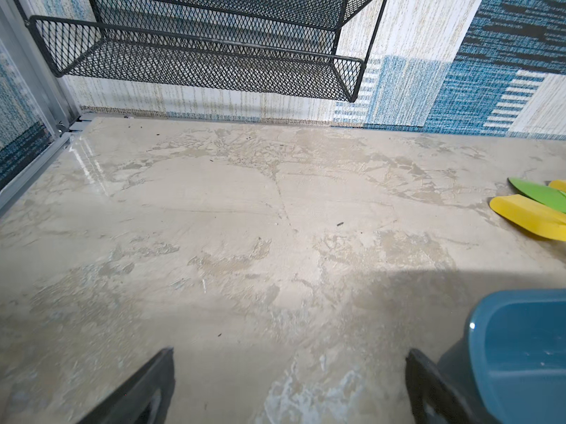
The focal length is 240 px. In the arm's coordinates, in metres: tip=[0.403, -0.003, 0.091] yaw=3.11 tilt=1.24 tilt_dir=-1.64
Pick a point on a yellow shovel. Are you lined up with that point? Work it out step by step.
Yellow shovel: pixel (550, 224)
Spot straight below the gripper: (281, 382)
Gap right in the picture ~ 0.289 m
Gap up in the picture ~ 0.137 m
Picture right, in the arm's axes = (cos(yaw), sin(yaw)) = (cos(3.11), sin(3.11)) = (-1.000, 0.032)
Picture up, in the arm's axes = (-sin(yaw), cos(yaw)) = (-0.032, -1.000)
Move = gap right * picture right + gap up * picture up = 0.289 * (-1.000, 0.032) + 0.137 * (-0.032, -1.000) = (-0.293, -0.128) m
Target = tip + move = (0.403, -0.003) + (-0.293, -0.128) = (0.110, -0.131) m
Distance to move = sqrt((-0.293)**2 + (-0.128)**2) = 0.320 m
Lined up (within 0.02 m)? 0.320 >= 0.02, so no
